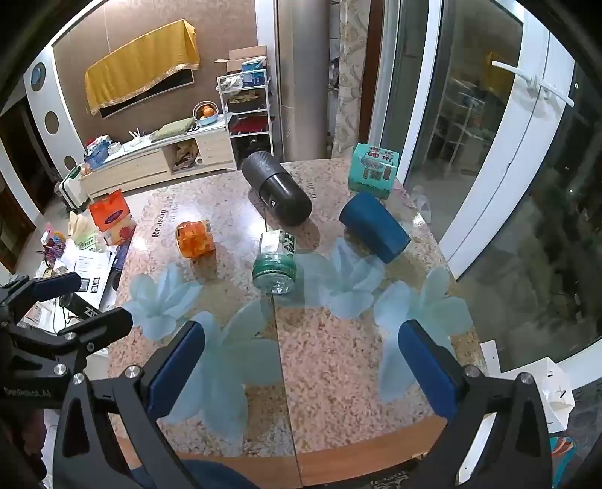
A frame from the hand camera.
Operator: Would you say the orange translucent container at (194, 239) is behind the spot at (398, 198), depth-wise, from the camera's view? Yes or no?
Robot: no
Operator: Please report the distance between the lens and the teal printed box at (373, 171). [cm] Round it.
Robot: It's 42 centimetres away.
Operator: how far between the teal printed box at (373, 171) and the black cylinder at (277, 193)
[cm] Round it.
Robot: Estimated: 19 centimetres.
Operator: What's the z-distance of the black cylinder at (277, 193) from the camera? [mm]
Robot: I'd estimate 399 millimetres.
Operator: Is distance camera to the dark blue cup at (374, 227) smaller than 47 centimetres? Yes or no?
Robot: yes
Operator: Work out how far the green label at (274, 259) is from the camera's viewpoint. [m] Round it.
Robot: The camera is 0.32 metres from the green label at (274, 259).
